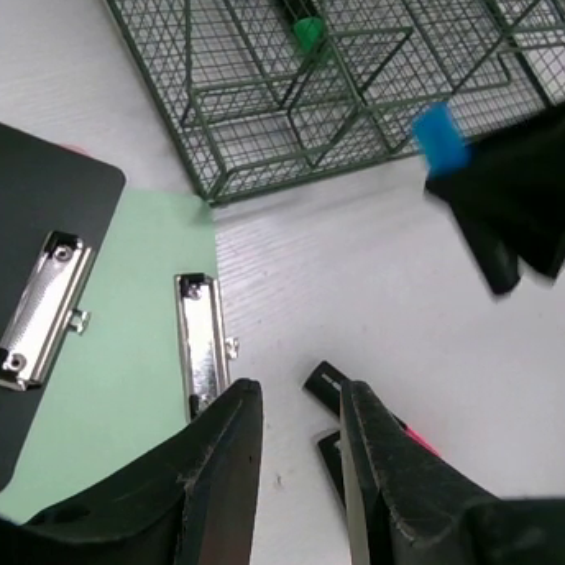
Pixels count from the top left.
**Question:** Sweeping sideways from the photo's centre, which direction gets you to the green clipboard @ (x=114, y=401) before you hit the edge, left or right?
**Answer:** Left

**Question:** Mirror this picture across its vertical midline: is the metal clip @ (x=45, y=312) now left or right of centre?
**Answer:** Right

